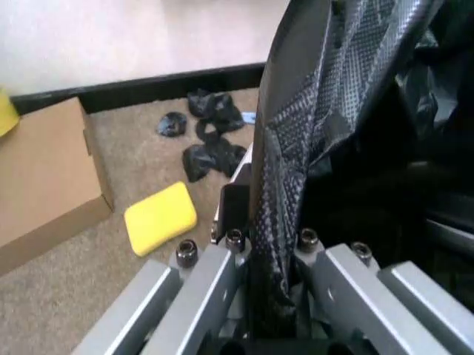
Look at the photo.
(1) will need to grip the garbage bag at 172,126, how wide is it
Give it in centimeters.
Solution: ~5.8 cm
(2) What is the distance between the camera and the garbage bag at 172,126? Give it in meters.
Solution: ~0.526 m
